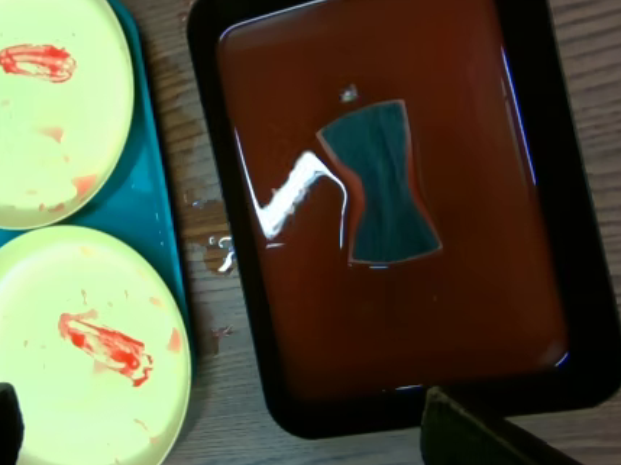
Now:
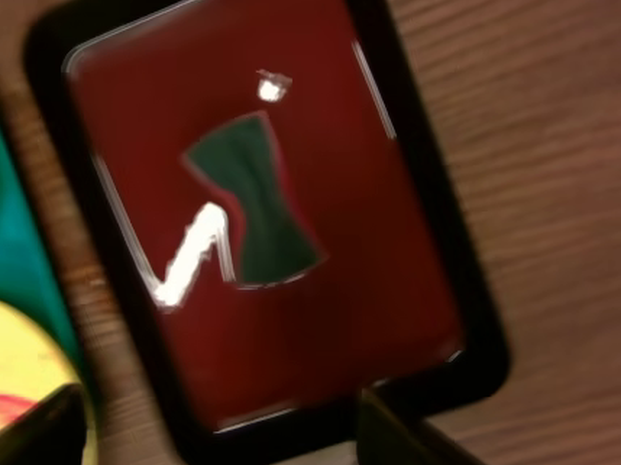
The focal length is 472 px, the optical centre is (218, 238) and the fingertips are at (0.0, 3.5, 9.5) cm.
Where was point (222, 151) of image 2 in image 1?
[359, 133]
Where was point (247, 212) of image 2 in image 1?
[369, 193]
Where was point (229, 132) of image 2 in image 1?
[370, 116]
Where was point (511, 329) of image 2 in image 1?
out of view
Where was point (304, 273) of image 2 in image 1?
[418, 258]
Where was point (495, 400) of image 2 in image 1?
[593, 415]
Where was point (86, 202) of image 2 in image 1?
[217, 164]
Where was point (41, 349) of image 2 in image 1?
[153, 294]
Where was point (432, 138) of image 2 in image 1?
[577, 146]
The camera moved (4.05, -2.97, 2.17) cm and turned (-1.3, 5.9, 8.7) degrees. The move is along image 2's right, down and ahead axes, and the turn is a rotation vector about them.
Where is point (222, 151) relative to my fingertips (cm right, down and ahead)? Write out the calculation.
Same point in image 1: (359, 133)
Lens distortion: small
Without the rotation = (359, 133) rotated by (1.3, -5.9, -8.7) degrees = (290, 108)
Parallax in x = 290 - 222 = 68 px
Pixels from centre = 290 - 218 = 72 px
Depth = (focal length × move right - pixels from centre × move ahead) / parallax = (472 × 4.05 - 72 × 2.17) / 68 = (1911.6 - 156.24) / 68 = 1755.36 / 68 = 25.8 cm
Right of the camera = (x - centre x) × depth / focal length = (222 - 218) × 25.8 / 472 = 0.2 cm
Down from the camera = (y - centre y) × depth / focal length = (151 - 238) × 25.8 / 472 = -4.8 cm
From the fingertips = (right, down, depth) - fingertips = (0.2, -4.8, 25.8) - (0.0, 3.5, 9.5) = (0.2, -8.3, 16.3) cm
Is that point where the fingertips would close? no
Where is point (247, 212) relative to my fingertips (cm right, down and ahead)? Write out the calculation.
Same point in image 1: (369, 193)
Lens distortion: small
Without the rotation = (369, 193) rotated by (1.3, -5.9, -8.7) degrees = (308, 165)
Parallax in x = 308 - 247 = 61 px
Pixels from centre = 308 - 218 = 90 px
Depth = (focal length × move right - pixels from centre × move ahead) / parallax = (472 × 4.05 - 90 × 2.17) / 61 = (1911.6 - 195.3) / 61 = 1716.3 / 61 = 28.1 cm
Right of the camera = (x - centre x) × depth / focal length = (247 - 218) × 28.1 / 472 = 1.7 cm
Down from the camera = (y - centre y) × depth / focal length = (212 - 238) × 28.1 / 472 = -1.5 cm
From the fingertips = (right, down, depth) - fingertips = (1.7, -1.5, 28.1) - (0.0, 3.5, 9.5) = (1.7, -5.0, 18.6) cm
Is that point where the fingertips would close? no
